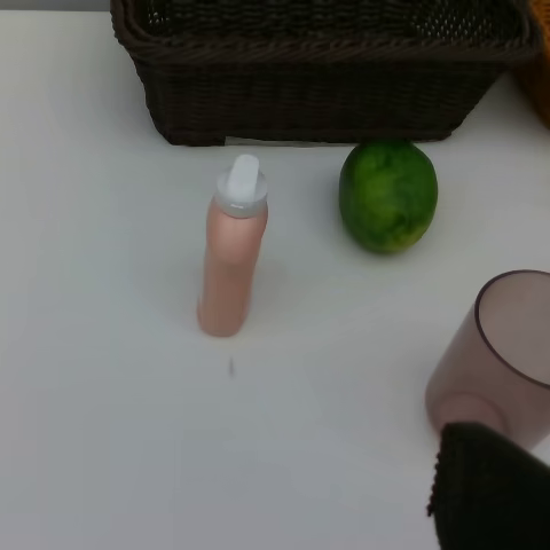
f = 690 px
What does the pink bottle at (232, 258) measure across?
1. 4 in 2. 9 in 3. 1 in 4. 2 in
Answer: 3. 1 in
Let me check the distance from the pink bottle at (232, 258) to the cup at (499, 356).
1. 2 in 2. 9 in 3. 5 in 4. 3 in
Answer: 3. 5 in
